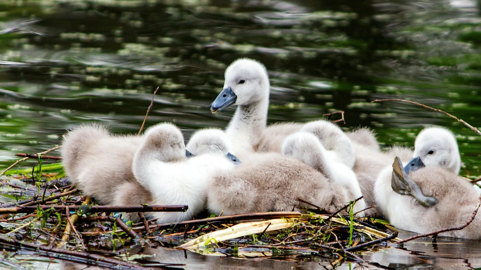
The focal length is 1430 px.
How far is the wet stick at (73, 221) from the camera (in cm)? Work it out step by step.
Opposite edges: (88, 196), (58, 247)
Real span ~ 38.0 cm
Span in pixels = sqrt((88 - 58)**2 + (247 - 196)**2) = 59 px
Distance = focal length * real span / span in pixels = 1430 * 38.0 / 59 = 921.0 cm
